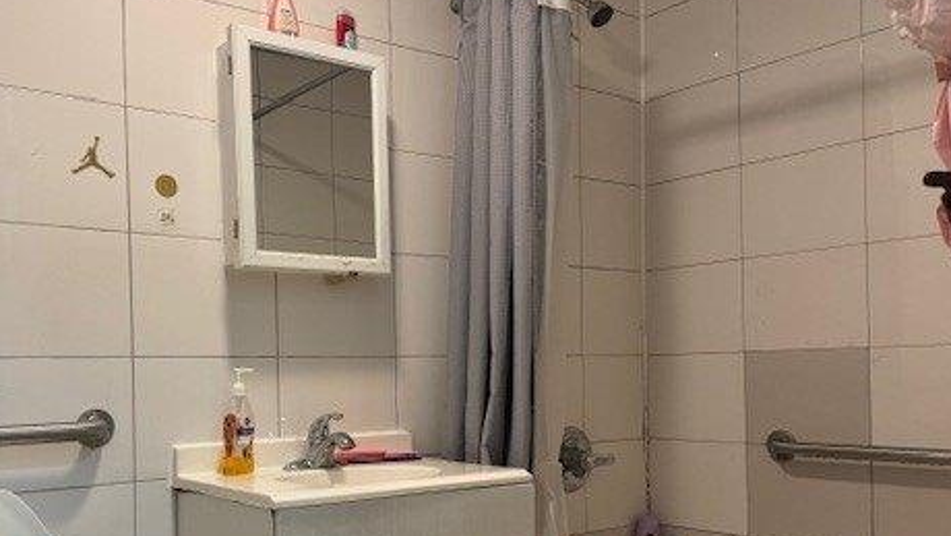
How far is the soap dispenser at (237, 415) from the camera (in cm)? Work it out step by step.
Edge pixels: (239, 368), (237, 477)
True size ≈ 22.3 cm
Size in pixels = √((239 − 237)² + (477 − 368)²) = 109 px
Focal length ≈ 850 px
Distance = focal length × true size ÷ size in pixels = 850 × 22.3 ÷ 109 = 173.9 cm
